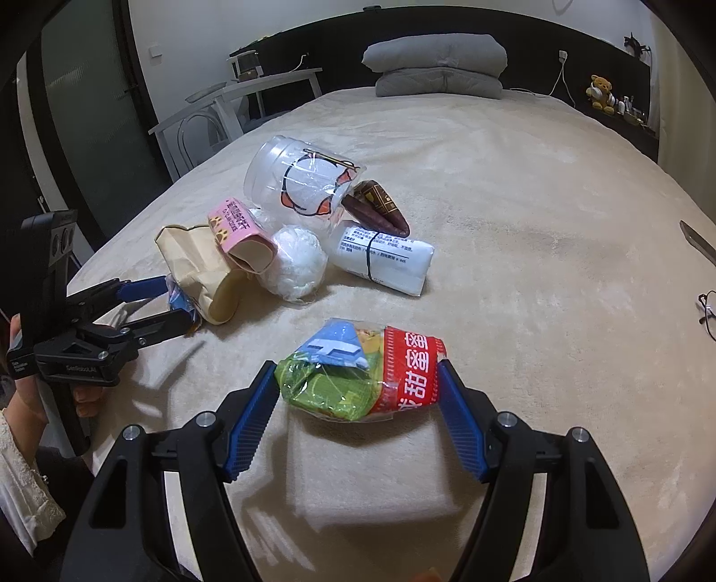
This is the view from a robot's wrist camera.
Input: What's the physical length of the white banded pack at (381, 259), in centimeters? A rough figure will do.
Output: 7 cm
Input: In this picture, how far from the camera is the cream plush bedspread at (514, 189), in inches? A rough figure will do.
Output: 10 in
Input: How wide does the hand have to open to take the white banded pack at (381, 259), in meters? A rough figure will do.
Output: 0.03 m
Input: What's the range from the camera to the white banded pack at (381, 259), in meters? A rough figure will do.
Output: 0.17 m
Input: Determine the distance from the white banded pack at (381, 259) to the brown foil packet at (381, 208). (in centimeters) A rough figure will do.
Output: 4 cm
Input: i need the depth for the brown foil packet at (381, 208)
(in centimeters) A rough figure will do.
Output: 19 cm
